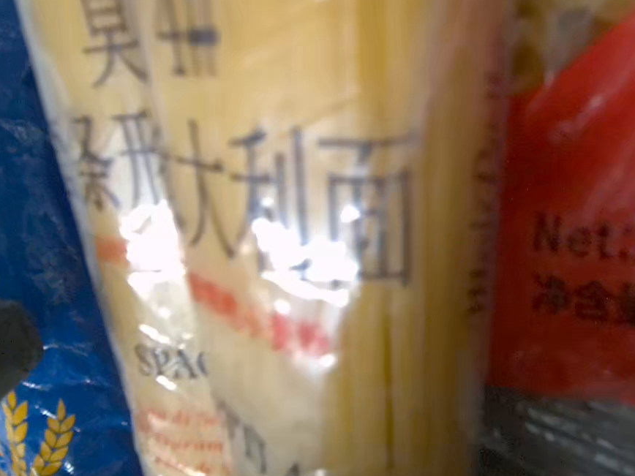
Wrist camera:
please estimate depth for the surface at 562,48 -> approx. 0.068 m
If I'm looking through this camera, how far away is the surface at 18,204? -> approx. 0.178 m
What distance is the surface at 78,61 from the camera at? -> approx. 0.076 m
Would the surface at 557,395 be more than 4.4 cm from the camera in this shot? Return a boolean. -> true
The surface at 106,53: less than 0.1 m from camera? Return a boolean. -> true
